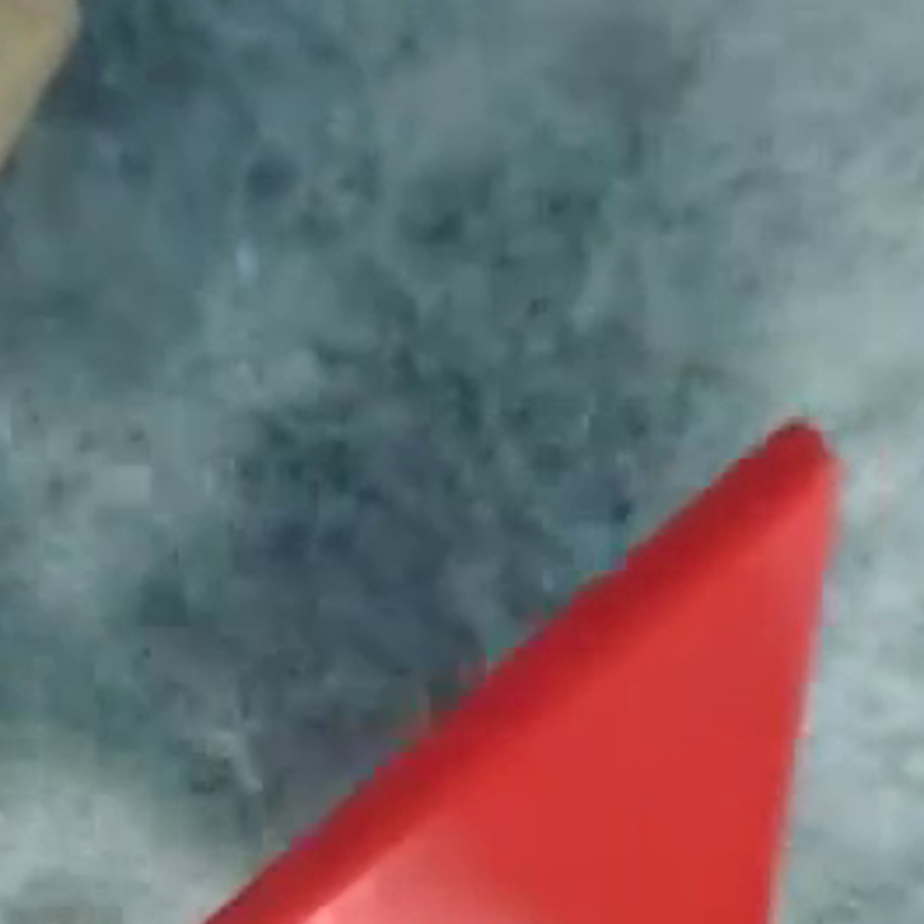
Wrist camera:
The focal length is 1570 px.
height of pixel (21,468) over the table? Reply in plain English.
Its height is 0.0 inches.
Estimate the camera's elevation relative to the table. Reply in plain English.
It's 4.5 inches up.
